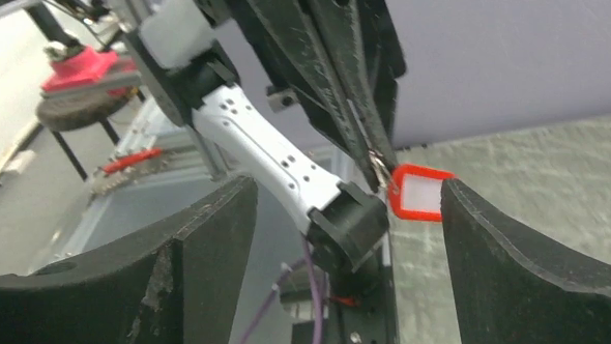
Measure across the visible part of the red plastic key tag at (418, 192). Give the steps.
Actual span ≈ 2.1 cm
Opposite edges: (412, 220), (424, 167)
Apparent span = √((424 - 412)² + (220 - 167)²) = 54 px
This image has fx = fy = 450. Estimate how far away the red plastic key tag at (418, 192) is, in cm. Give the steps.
Distance from the camera = focal length × actual span / apparent span = 450 × 2.1 / 54 = 17.5 cm
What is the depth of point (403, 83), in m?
0.739
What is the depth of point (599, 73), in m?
0.741
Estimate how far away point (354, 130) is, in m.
0.183
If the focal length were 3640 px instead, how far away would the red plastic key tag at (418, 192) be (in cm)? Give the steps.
Distance from the camera = focal length × actual span / apparent span = 3640 × 2.1 / 54 = 141.6 cm
